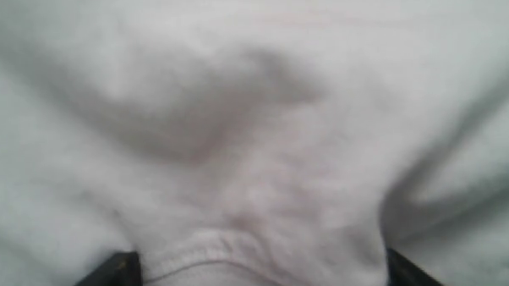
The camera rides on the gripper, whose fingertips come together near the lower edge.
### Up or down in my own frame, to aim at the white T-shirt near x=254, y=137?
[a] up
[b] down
[a]

